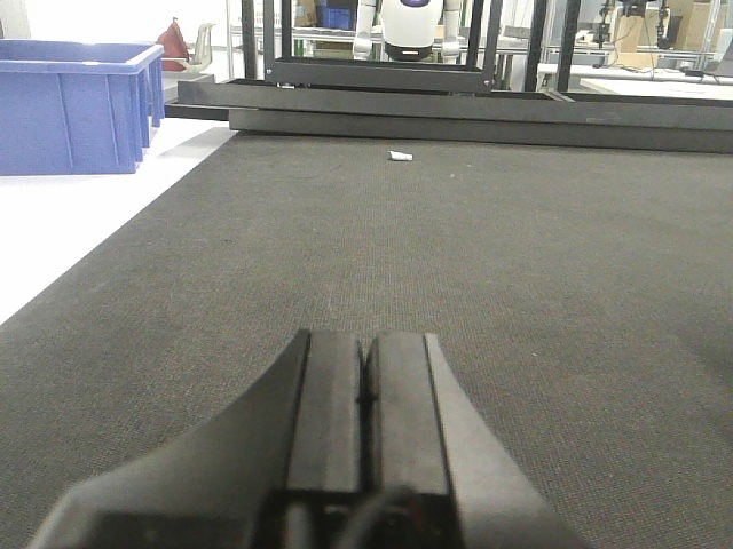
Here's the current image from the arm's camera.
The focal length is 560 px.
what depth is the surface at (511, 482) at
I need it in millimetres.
Roughly 74 mm

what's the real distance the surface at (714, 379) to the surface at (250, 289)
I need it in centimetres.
Roughly 32.4 cm

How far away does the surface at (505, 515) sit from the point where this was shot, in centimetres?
Roughly 6.7 cm

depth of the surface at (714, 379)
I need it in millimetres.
Roughly 356 mm

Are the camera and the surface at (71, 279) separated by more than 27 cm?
Yes

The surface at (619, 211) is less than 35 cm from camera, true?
No

